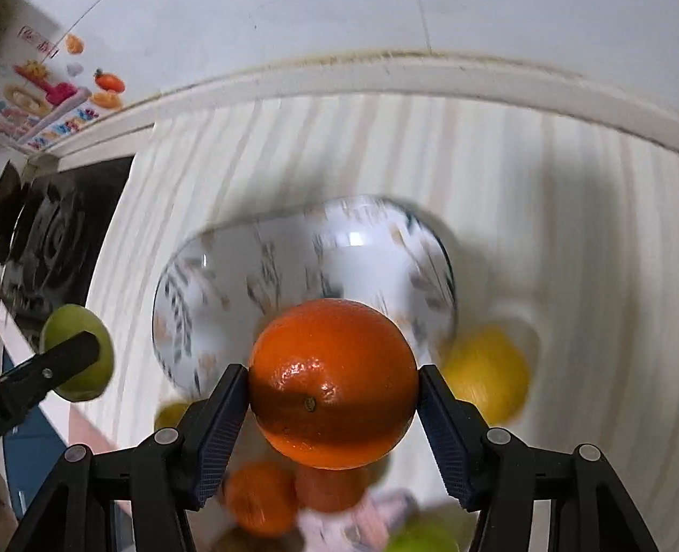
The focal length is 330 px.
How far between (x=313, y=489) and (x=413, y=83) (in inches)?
13.91

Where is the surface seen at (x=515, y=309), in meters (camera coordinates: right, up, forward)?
(0.130, -0.024, 0.220)

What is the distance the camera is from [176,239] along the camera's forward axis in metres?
0.350

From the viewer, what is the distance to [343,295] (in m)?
0.259

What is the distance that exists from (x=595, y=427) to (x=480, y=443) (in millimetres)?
204

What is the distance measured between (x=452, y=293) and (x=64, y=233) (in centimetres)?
59.3

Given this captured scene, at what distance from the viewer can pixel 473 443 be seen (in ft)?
0.222

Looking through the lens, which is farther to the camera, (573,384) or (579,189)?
(579,189)

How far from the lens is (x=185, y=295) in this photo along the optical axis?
12.15 inches

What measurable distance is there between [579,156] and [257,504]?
39.0cm

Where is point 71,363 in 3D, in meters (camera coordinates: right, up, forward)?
(-0.140, -0.045, 0.128)

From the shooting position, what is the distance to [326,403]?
9.1cm

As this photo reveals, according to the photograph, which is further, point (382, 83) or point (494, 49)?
point (382, 83)

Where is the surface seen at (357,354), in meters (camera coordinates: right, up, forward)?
(0.005, -0.023, 0.095)

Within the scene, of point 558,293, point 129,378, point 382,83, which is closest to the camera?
point 558,293

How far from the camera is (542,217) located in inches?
8.97

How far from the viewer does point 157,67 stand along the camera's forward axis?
0.323 metres

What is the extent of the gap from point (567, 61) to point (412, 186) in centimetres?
19.4

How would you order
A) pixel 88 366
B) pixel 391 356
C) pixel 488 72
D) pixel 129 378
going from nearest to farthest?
pixel 391 356 → pixel 88 366 → pixel 488 72 → pixel 129 378

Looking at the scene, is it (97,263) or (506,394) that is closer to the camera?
(506,394)

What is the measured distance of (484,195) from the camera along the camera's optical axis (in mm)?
249

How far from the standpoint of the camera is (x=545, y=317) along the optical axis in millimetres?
211

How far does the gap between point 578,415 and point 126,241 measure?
534mm
